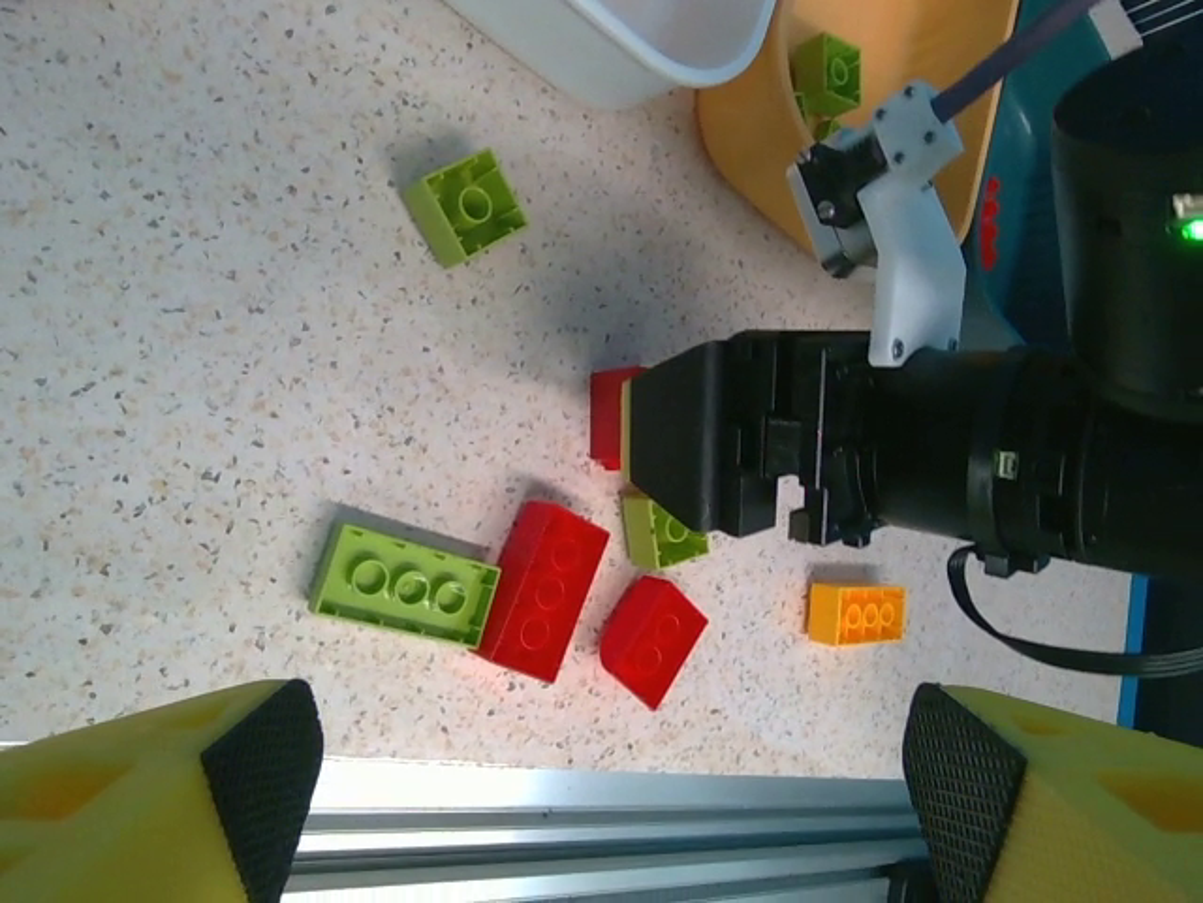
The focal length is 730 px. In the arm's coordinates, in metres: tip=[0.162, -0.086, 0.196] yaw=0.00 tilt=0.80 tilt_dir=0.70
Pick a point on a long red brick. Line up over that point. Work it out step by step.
Long red brick: at (546, 587)
Spot straight below the gripper: (267, 557)
Offset right in the image ≈ 0.095 m
Offset up in the image ≈ -0.017 m
Image right, in the arm's axes = (cos(yaw), sin(yaw)) = (cos(0.00), sin(0.00)) = (1.000, 0.000)
Image up, in the arm's axes = (-sin(yaw), cos(yaw)) = (0.000, 1.000)
Move = offset right × image right + offset up × image up = 0.095 × (1.000, 0.000) + (-0.017) × (0.000, 1.000) = (0.095, -0.017) m
Goal = tip + move = (0.162, -0.086) + (0.095, -0.017) = (0.257, -0.103) m
Length of the move = √(0.095² + (-0.017)²) = 0.097 m
Lined up before moving (within 0.02 m)? 0.097 ≥ 0.02, so no
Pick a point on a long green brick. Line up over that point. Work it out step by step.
Long green brick: at (406, 582)
Spot straight below the gripper: (267, 557)
Offset right in the image ≈ 0.045 m
Offset up in the image ≈ -0.011 m
Image right, in the arm's axes = (cos(yaw), sin(yaw)) = (cos(0.00), sin(0.00)) = (1.000, 0.000)
Image up, in the arm's axes = (-sin(yaw), cos(yaw)) = (0.000, 1.000)
Move = offset right × image right + offset up × image up = 0.045 × (1.000, 0.000) + (-0.011) × (0.000, 1.000) = (0.045, -0.011) m
Goal = tip + move = (0.162, -0.086) + (0.045, -0.011) = (0.207, -0.097) m
Length of the move = √(0.045² + (-0.011)²) = 0.046 m
Lined up before moving (within 0.02 m)? 0.046 ≥ 0.02, so no
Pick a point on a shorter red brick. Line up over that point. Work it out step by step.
Shorter red brick: at (651, 640)
Spot straight below the gripper: (267, 557)
Offset right in the image ≈ 0.148 m
Offset up in the image ≈ -0.045 m
Image right, in the arm's axes = (cos(yaw), sin(yaw)) = (cos(0.00), sin(0.00)) = (1.000, 0.000)
Image up, in the arm's axes = (-sin(yaw), cos(yaw)) = (0.000, 1.000)
Move = offset right × image right + offset up × image up = 0.148 × (1.000, 0.000) + (-0.045) × (0.000, 1.000) = (0.148, -0.045) m
Goal = tip + move = (0.162, -0.086) + (0.148, -0.045) = (0.310, -0.131) m
Length of the move = √(0.148² + (-0.045)²) = 0.155 m
Lined up before moving (within 0.02 m)? 0.155 ≥ 0.02, so no
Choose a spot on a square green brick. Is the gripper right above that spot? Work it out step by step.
Square green brick: at (467, 204)
Spot straight below the gripper: (267, 557)
Offset right in the image ≈ 0.065 m
Offset up in the image ≈ 0.128 m
Image right, in the arm's axes = (cos(yaw), sin(yaw)) = (cos(0.00), sin(0.00)) = (1.000, 0.000)
Image up, in the arm's axes = (-sin(yaw), cos(yaw)) = (0.000, 1.000)
Move = offset right × image right + offset up × image up = 0.065 × (1.000, 0.000) + 0.128 × (0.000, 1.000) = (0.065, 0.128) m
Goal = tip + move = (0.162, -0.086) + (0.065, 0.128) = (0.227, 0.042) m
Length of the move = √(0.065² + 0.128²) = 0.144 m
Lined up (within 0.02 m)? 0.144 ≥ 0.02, so no
